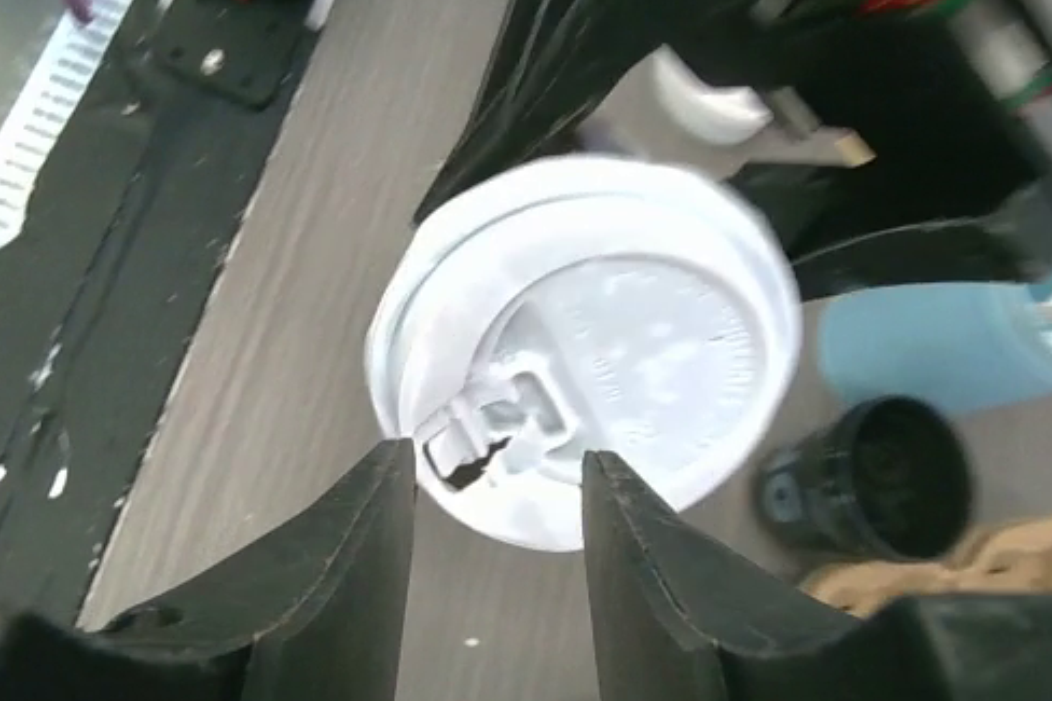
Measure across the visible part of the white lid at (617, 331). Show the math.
Real size ≈ 8.7 cm
Endpoints: (382, 422), (787, 266)
Size in the image = √((787 - 382)² + (422 - 266)²) = 434 px
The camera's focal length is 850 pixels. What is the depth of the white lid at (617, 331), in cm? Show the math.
Distance from the camera = focal length · real size / size in the image = 850 · 8.7 / 434 = 17.0 cm
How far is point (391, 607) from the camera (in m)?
0.118
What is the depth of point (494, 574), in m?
0.464
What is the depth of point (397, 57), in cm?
52.3
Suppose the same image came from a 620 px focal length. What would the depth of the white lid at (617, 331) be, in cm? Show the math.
Distance from the camera = focal length · real size / size in the image = 620 · 8.7 / 434 = 12.4 cm
